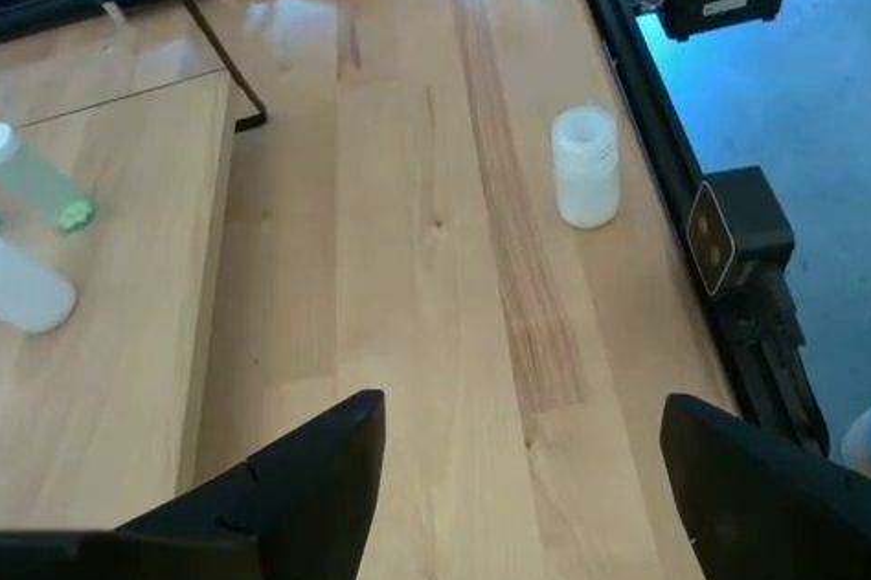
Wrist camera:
Suppose each object is pasted where the other one was. Is the white-capped bottle at (2,158) now to the left or right of the white bottle at (587,178)?
A) right
B) left

A

Of the two upright gridlines in a rule-of-thirds overlay, which one, left or right, is closer to the white bottle at (587,178)?
A) right
B) left

A

